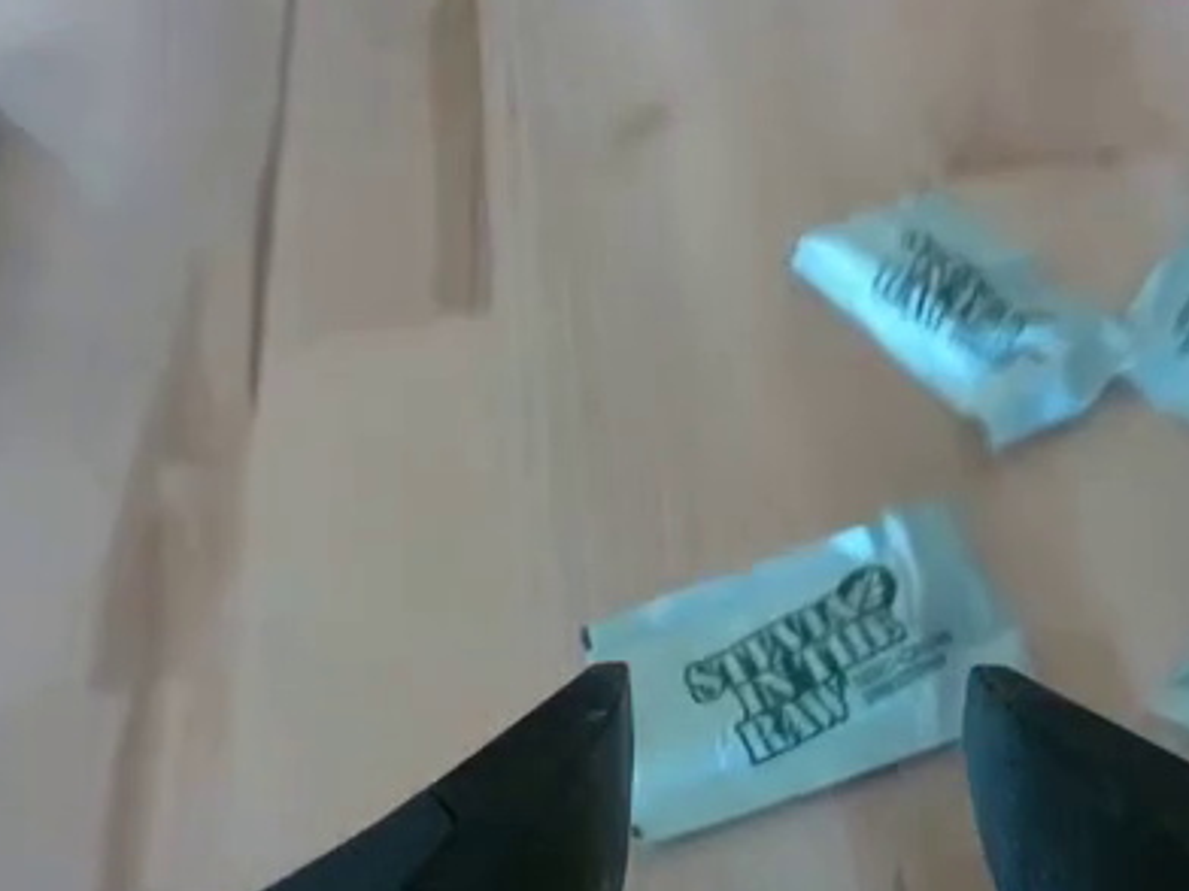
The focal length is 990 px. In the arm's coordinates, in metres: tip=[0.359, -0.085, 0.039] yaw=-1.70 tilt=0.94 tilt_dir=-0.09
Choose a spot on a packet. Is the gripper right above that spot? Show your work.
Packet: at (802, 662)
Where the gripper would land: (799, 786)
Offset right in the picture: about 0.001 m
Offset up in the picture: about 0.017 m
Picture right, in the arm's axes = (cos(yaw), sin(yaw)) = (cos(-1.70), sin(-1.70)) = (-0.129, -0.992)
Picture up, in the arm's axes = (-sin(yaw), cos(yaw)) = (0.992, -0.129)
Move = offset right * picture right + offset up * picture up = 0.001 * (-0.129, -0.992) + 0.017 * (0.992, -0.129) = (0.017, -0.003) m
New position = tip + move = (0.359, -0.085) + (0.017, -0.003) = (0.376, -0.088) m
Distance to move = sqrt(0.017^2 + (-0.003)^2) = 0.017 m
Lined up (within 0.02 m)? 0.017 < 0.02, so yes
